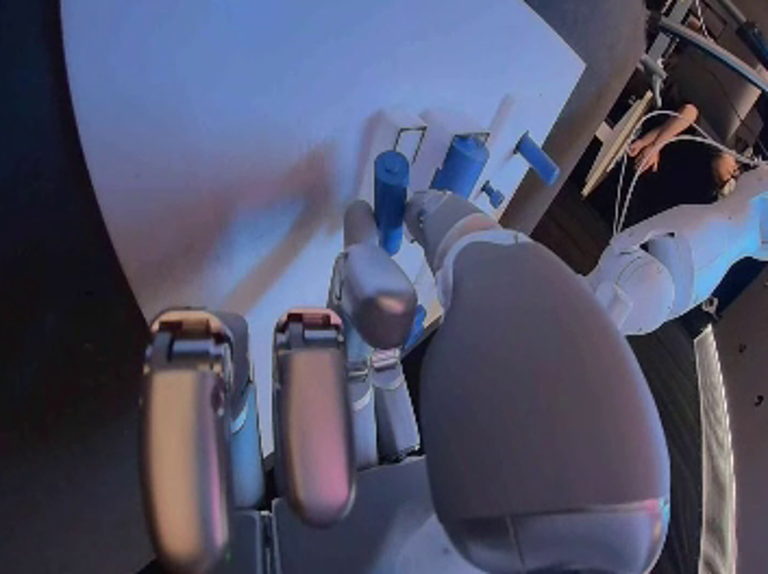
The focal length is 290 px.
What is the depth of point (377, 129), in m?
0.132
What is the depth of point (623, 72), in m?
0.430
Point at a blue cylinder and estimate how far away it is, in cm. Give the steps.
Pixel: (466, 155)
Opposite edges: (443, 157), (480, 176)
Size in pixels = sqrt((480 - 443)^2 + (176 - 157)^2) = 42 px
Actual size ≈ 2.4 cm
Depth = focal length * actual size / size in pixels = 290 * 2.4 / 42 = 16.6 cm
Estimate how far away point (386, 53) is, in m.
0.107
